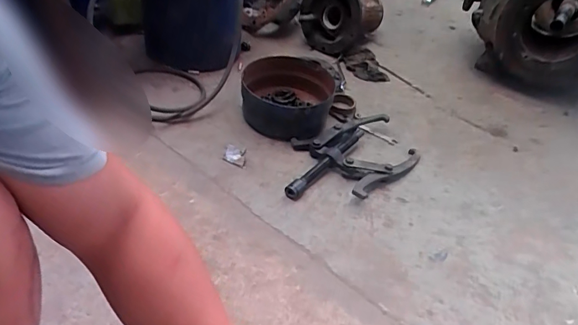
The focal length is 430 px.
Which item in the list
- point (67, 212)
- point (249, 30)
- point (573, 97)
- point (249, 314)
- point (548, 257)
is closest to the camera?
point (67, 212)

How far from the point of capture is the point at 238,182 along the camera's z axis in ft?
3.372

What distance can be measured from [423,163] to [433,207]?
0.477 feet

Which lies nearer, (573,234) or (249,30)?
(573,234)

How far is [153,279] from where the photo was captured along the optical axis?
41.1cm

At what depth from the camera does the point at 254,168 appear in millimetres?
1101

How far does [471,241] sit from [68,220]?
85.9cm

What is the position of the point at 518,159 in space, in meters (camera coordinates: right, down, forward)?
(0.637, -0.008, 1.191)

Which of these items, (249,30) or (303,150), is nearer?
(303,150)

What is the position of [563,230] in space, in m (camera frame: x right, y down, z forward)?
(0.661, 0.163, 1.034)

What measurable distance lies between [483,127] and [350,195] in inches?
23.38

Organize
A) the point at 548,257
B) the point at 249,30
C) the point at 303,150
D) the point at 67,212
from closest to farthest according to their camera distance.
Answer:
the point at 67,212 < the point at 548,257 < the point at 303,150 < the point at 249,30

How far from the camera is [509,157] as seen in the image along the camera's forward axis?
1200 millimetres

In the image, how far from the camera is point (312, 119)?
1188 mm

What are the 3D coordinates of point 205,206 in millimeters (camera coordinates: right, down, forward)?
(-186, 98, 957)

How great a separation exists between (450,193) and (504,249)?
0.180 m

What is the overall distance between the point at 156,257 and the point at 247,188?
61.2 centimetres

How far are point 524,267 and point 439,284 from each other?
0.687 ft

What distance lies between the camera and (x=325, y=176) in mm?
1077

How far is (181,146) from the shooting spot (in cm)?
111.4

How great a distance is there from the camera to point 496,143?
1258 mm

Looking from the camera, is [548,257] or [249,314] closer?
[249,314]

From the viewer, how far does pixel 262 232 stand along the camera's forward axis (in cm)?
92.1
